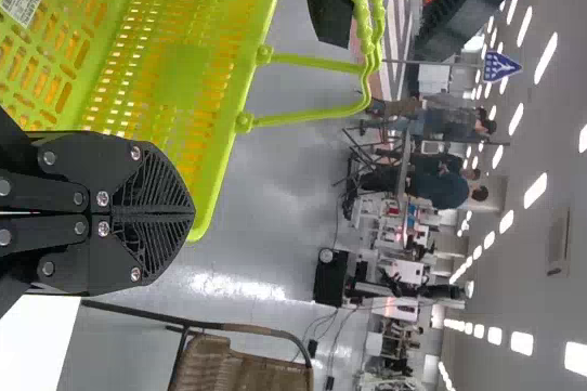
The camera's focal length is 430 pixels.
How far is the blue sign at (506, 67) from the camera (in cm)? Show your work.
True size ≈ 45.9 cm
Opposite edges: (484, 65), (520, 69)
Size in the image = √((520 − 484)² + (69 − 65)²) = 36 px
Distance from the camera = focal length × true size / size in the image = 430 × 45.9 / 36 = 548.2 cm
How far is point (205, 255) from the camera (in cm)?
224.7
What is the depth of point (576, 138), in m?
5.061
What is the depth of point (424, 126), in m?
5.286
